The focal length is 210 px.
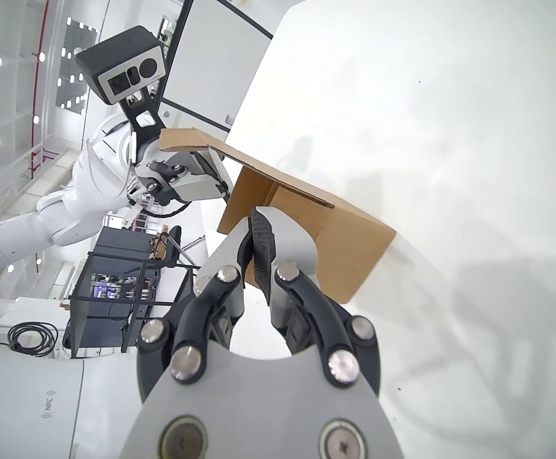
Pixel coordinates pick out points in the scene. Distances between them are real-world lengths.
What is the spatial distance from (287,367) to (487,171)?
0.553ft

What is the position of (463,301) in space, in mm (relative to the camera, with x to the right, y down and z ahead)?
(120, 52, 121)

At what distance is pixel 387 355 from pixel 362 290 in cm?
5.1

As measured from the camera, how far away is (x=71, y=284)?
4.853m

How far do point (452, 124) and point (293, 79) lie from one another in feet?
0.997

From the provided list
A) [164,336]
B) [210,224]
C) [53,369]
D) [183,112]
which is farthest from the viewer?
[183,112]

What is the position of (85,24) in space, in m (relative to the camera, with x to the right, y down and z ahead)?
(-4.230, -4.446, 4.212)

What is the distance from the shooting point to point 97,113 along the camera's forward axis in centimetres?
498.1

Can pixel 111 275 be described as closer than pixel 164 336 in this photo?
No

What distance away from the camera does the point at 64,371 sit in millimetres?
305

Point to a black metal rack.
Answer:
(109,279)

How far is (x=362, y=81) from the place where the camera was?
23.4 centimetres

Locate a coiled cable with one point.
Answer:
(29, 337)

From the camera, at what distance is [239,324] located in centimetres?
33.7

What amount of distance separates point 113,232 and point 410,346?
4961 mm

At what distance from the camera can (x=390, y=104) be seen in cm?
19.7

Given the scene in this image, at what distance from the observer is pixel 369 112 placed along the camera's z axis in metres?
0.218

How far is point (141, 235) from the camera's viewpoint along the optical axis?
4194mm

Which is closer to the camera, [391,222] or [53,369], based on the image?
[391,222]
